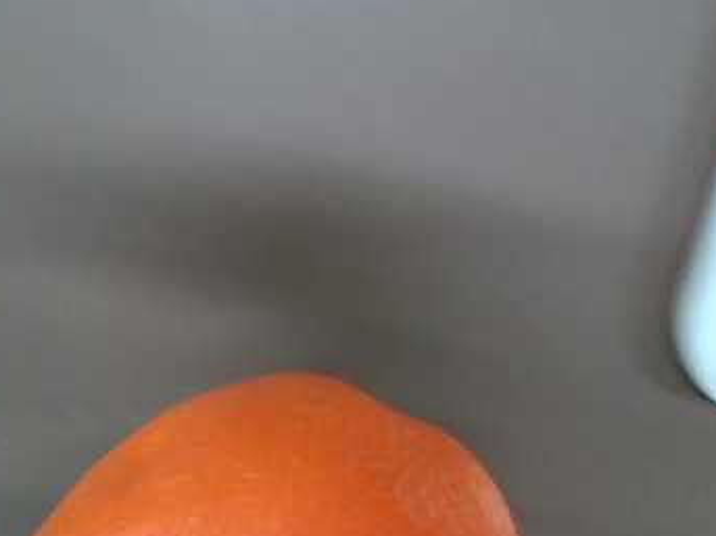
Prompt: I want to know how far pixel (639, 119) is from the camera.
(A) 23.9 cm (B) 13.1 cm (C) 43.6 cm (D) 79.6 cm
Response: A

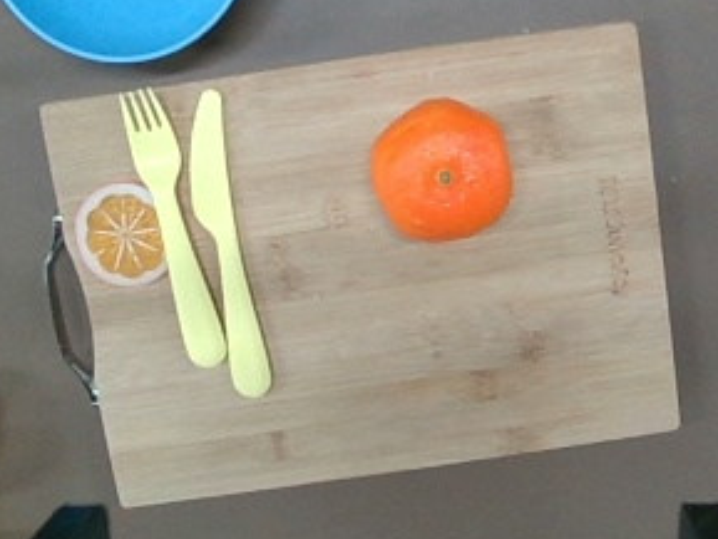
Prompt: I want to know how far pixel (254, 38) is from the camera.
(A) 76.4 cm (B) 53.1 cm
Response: B

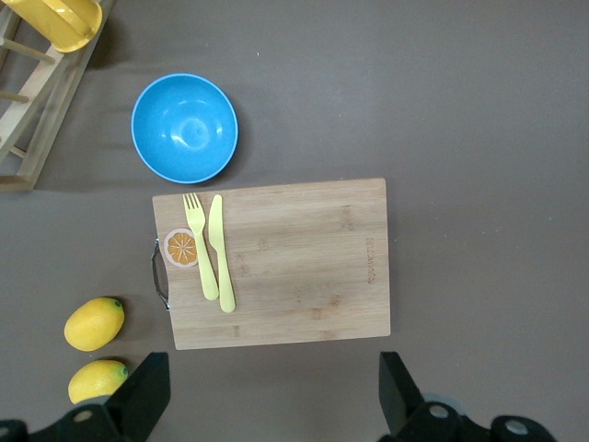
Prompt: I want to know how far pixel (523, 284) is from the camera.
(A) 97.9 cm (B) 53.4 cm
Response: B

